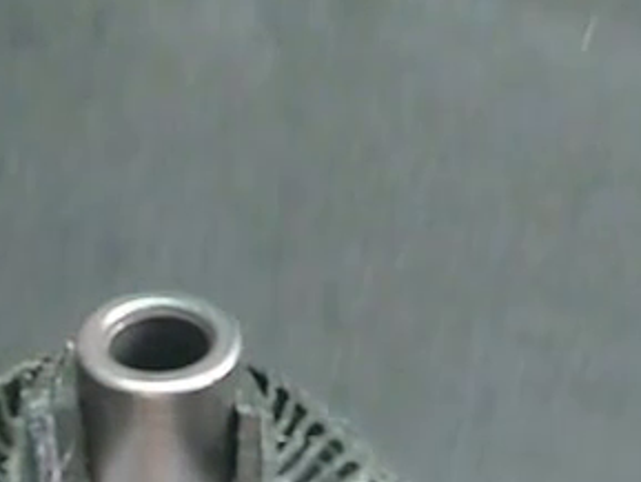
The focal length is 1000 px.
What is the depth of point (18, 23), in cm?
20.5
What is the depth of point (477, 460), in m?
0.240
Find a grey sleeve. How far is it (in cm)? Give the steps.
Pixel: (158, 474)
Edge pixels: (85, 452), (236, 452)
Span in pixels = 236 - 85 = 151 px
Actual span ~ 1.8 cm
Depth = focal length * actual span / span in pixels = 1000 * 1.8 / 151 = 11.9 cm
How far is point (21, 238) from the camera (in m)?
0.202
